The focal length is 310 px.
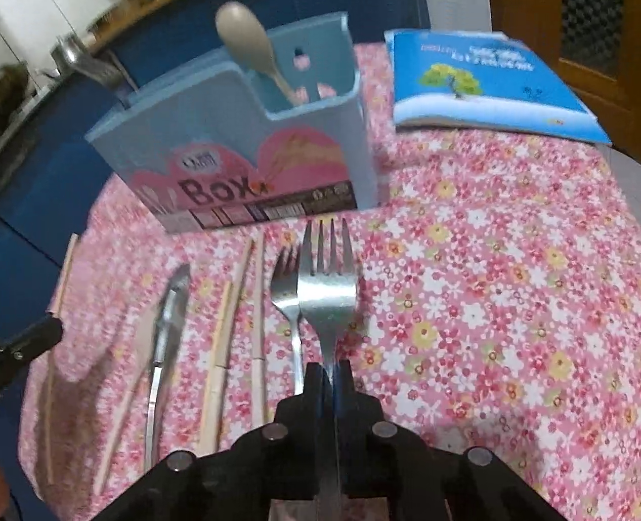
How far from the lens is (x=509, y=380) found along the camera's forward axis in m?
0.112

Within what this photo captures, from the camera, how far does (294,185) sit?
0.608 feet

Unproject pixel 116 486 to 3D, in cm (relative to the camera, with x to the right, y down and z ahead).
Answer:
(-14.0, 14.6, 13.2)

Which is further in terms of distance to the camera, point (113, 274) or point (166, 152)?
point (113, 274)

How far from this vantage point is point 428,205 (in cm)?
17.9

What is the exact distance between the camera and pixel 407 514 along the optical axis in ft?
0.149

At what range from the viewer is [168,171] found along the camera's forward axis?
181 mm

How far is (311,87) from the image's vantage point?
18.6cm

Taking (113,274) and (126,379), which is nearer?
(126,379)

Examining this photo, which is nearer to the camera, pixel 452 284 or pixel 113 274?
pixel 452 284

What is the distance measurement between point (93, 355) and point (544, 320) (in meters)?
0.314

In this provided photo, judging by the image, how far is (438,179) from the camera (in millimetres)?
207

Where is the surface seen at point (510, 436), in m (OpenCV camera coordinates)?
(0.083, 0.073, 0.099)

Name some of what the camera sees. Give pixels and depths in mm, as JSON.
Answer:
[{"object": "floral tablecloth", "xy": [501, 294], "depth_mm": 135}, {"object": "knife", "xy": [166, 325], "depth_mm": 186}, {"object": "beige spoon", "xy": [247, 49], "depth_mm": 158}]

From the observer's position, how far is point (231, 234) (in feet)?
0.707

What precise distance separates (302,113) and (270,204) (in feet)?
0.231

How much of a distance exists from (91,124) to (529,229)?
696mm

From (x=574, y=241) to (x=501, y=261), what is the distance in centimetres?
5.4
